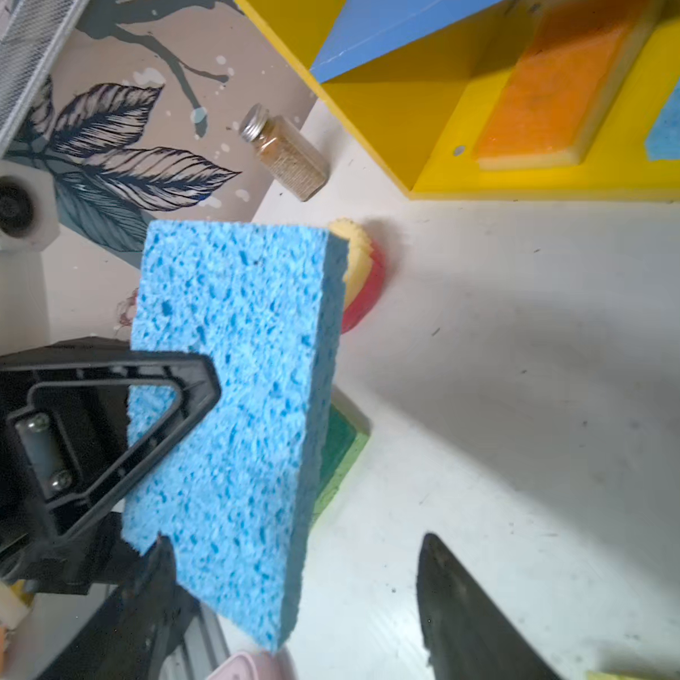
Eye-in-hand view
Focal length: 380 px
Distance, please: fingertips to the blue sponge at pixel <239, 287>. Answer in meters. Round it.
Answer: Roughly 0.07 meters.
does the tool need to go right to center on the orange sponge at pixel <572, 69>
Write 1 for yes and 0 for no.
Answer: 1
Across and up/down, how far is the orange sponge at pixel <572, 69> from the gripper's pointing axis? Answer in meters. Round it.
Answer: 0.18 meters right and 0.12 meters up.
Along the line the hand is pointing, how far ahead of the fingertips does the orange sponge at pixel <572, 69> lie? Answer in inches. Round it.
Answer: Roughly 9 inches.
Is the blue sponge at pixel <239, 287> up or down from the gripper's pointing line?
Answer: Up.
